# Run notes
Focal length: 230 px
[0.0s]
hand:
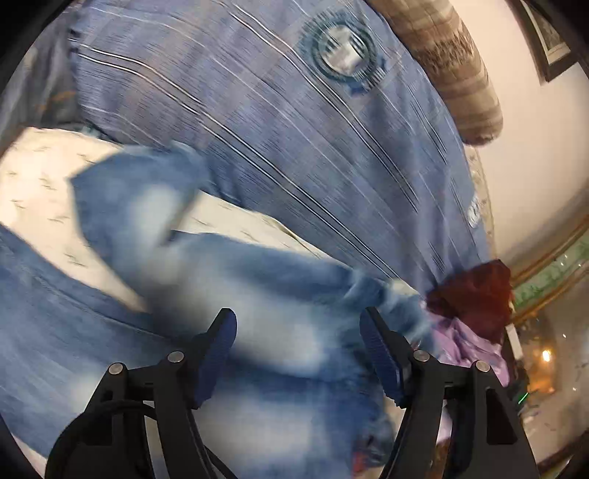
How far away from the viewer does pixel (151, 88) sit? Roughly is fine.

173 millimetres

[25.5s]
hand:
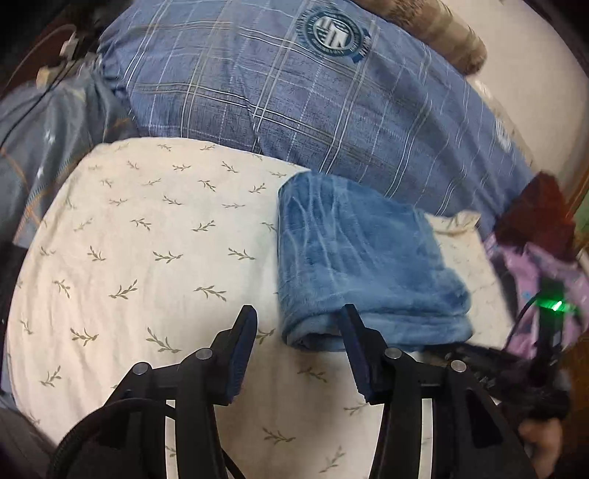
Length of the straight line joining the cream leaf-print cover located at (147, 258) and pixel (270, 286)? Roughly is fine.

125 millimetres

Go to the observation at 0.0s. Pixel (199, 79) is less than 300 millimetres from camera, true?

yes

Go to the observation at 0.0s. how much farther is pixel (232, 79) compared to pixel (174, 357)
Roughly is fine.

121 millimetres

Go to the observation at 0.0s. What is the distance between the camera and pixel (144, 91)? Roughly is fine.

171 millimetres

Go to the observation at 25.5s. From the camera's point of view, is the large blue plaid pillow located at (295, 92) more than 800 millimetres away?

no

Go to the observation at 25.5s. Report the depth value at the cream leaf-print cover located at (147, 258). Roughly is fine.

187 millimetres

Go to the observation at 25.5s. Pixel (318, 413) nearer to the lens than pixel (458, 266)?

yes

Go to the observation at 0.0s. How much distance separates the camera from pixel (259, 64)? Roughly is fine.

189 millimetres

